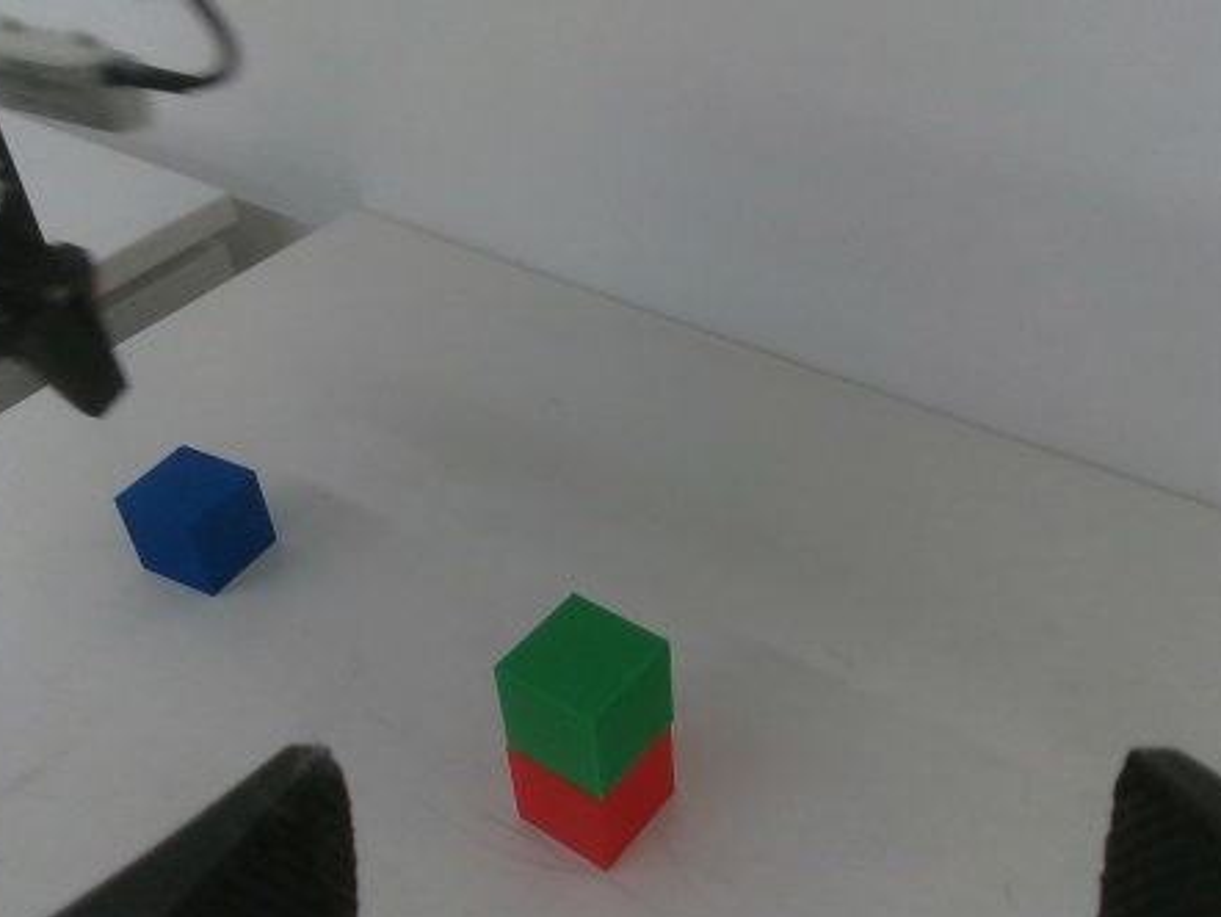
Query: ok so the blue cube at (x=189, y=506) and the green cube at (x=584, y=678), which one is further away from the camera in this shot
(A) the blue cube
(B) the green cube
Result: A
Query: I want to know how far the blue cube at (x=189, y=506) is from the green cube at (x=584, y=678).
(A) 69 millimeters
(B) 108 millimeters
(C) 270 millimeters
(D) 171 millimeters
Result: C
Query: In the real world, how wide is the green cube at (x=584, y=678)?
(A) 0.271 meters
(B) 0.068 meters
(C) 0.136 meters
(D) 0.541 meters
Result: B
